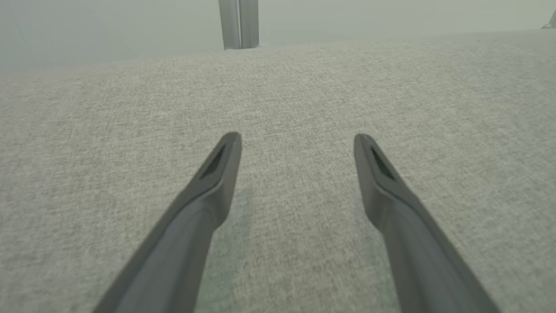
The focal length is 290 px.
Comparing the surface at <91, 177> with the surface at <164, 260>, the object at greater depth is the surface at <91, 177>.
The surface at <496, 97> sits 17.8 centimetres from the camera.
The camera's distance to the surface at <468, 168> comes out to 12.9 centimetres.
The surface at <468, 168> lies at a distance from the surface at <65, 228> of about 17.0 centimetres.
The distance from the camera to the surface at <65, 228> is 10.7 centimetres.
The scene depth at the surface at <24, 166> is 13.0 centimetres.
